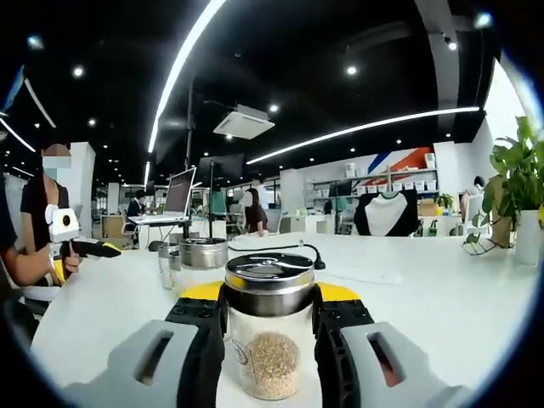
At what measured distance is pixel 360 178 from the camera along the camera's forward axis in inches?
185.77

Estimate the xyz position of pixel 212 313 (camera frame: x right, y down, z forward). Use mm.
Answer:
(-26, 50, 68)

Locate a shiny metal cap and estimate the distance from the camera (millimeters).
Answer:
(269, 287), 82 millimeters

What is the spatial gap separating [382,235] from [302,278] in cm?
98.1

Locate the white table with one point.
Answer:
[442,297]

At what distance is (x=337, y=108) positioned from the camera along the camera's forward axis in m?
3.121

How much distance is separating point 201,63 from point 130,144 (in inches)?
139.84

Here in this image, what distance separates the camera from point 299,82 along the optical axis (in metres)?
2.485

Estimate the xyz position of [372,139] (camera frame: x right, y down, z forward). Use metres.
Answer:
(2.892, -1.815, 4.258)

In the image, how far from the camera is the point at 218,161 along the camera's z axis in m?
2.035

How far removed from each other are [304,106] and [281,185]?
316.0 cm

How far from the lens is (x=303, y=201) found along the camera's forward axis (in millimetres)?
5991

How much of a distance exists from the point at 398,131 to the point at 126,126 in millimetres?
6797

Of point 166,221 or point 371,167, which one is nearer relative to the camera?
point 166,221

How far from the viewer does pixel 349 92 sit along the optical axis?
2.549 m

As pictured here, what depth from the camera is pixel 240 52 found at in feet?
5.913

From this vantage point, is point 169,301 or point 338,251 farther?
point 338,251

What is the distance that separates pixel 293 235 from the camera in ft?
3.468

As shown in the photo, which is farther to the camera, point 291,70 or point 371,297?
point 291,70
